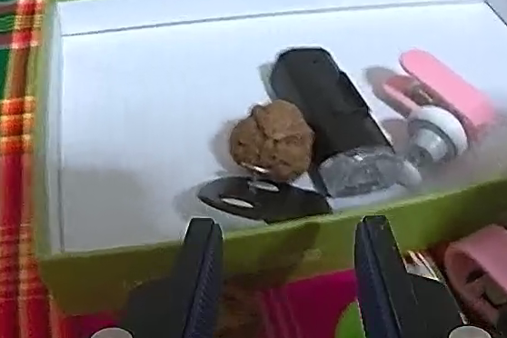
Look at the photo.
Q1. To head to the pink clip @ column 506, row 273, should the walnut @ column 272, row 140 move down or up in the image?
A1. Down

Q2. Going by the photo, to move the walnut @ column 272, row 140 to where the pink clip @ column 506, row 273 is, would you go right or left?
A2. Right

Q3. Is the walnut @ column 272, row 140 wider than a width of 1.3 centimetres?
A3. Yes

